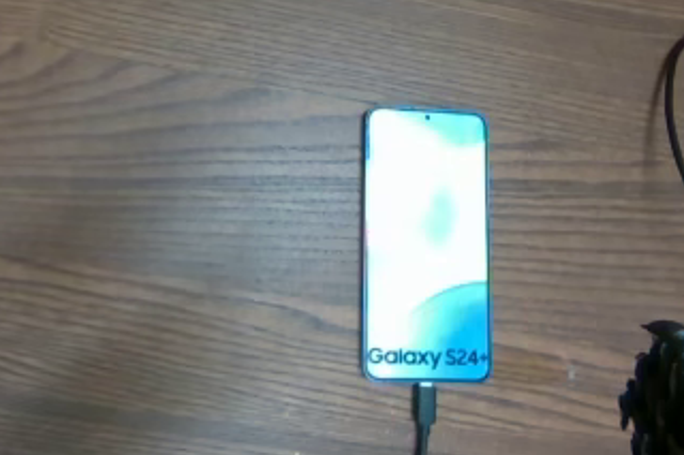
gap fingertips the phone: 32.5 cm
